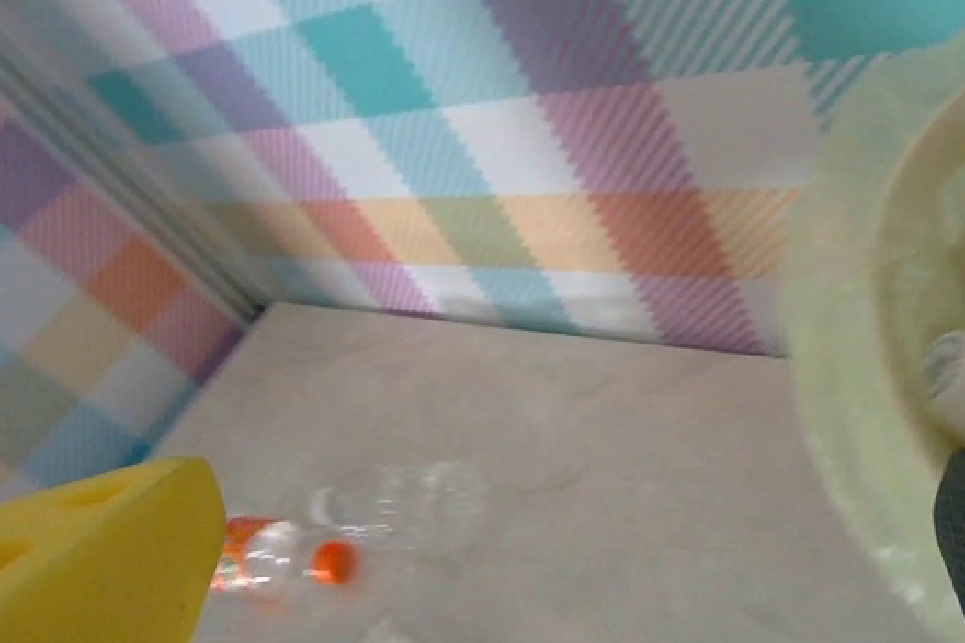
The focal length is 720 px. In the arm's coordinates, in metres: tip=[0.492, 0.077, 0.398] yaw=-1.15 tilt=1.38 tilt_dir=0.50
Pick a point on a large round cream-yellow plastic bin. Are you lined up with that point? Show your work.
Large round cream-yellow plastic bin: at (853, 327)
Going straight down, the gripper lands: below the picture
Error right in the picture ≈ 0.048 m
Error up in the picture ≈ 0.087 m
Picture right, in the arm's axes = (cos(yaw), sin(yaw)) = (cos(-1.15), sin(-1.15)) = (0.408, -0.913)
Picture up, in the arm's axes = (-sin(yaw), cos(yaw)) = (0.913, 0.408)
Move = error right · picture right + error up · picture up = 0.048 · (0.408, -0.913) + 0.087 · (0.913, 0.408) = (0.099, -0.008) m
New position = tip + move = (0.492, 0.077) + (0.099, -0.008) = (0.591, 0.069) m
Distance to move = √(0.099² + (-0.008)²) = 0.099 m
Lined up (within 0.02 m)? 0.099 ≥ 0.02, so no
